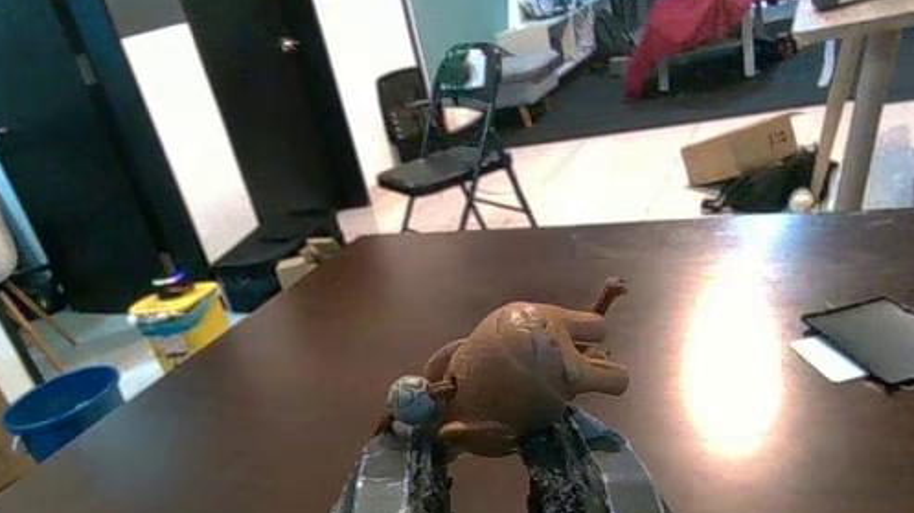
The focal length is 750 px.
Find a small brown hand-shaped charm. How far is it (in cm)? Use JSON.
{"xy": [502, 383], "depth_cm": 9.5}
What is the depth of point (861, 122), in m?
1.328
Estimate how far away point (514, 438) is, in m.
0.098
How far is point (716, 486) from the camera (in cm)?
36.6
